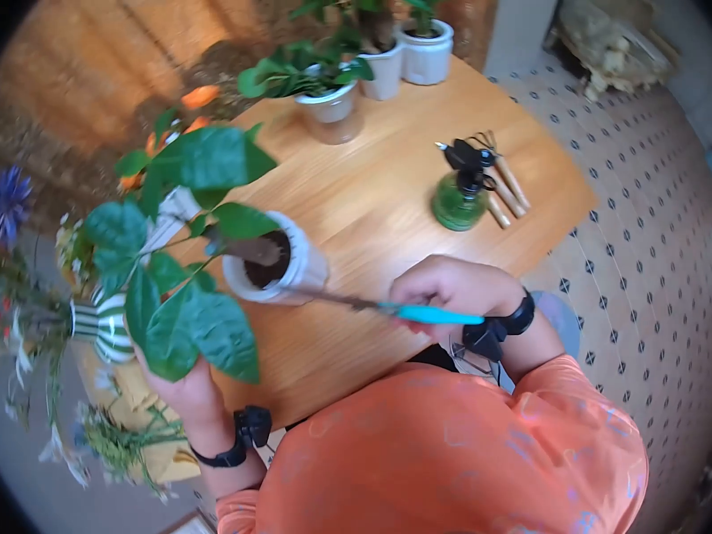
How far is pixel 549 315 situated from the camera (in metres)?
0.57

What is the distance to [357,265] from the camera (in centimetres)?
39.0

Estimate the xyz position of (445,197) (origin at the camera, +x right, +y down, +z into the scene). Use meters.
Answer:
(0.119, -0.093, 0.346)

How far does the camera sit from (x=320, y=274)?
39.7cm

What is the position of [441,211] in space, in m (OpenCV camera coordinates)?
(0.116, -0.075, 0.355)

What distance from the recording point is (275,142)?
476 mm

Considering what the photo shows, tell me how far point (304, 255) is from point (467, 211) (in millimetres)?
216

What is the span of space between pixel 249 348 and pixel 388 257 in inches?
10.56

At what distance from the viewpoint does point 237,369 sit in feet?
0.48

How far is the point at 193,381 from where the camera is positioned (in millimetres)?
162

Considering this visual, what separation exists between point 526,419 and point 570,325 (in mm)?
597

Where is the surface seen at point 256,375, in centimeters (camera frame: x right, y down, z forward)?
(-6.1, 6.6, 15.1)

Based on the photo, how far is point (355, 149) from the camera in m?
0.44

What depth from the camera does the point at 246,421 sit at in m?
0.26

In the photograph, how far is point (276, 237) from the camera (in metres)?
0.30
